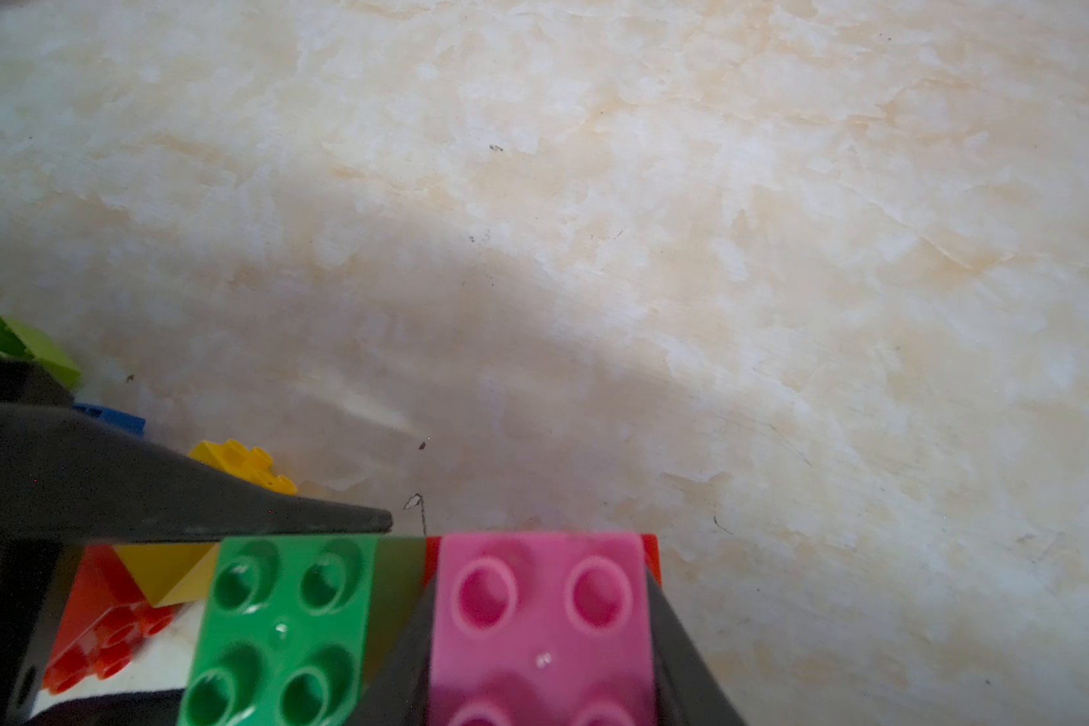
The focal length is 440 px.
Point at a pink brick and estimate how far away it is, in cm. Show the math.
Location: (542, 657)
Edges: (434, 636), (649, 636)
Size in pixels = 649 - 434 = 215 px
Physical size ≈ 3.1 cm
Depth = focal length * physical size / size in pixels = 440 * 3.1 / 215 = 6.3 cm
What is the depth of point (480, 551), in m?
0.067
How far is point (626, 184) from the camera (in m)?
0.241
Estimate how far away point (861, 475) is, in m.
0.183
